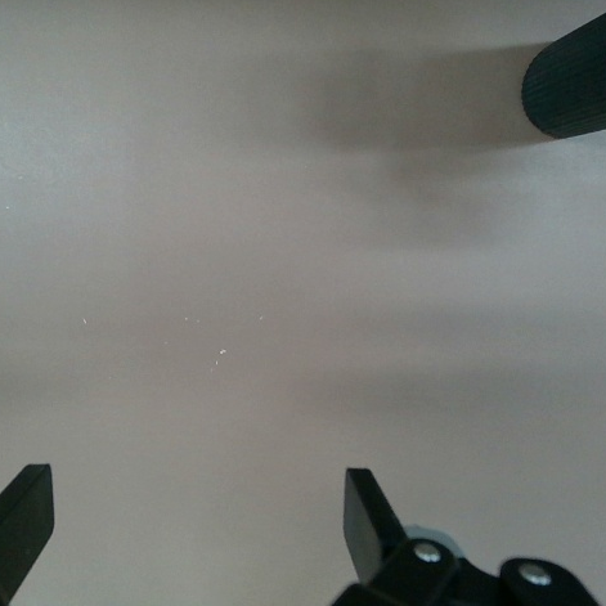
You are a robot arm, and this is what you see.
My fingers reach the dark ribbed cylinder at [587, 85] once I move 30 cm to the right, 21 cm up and 26 cm forward.
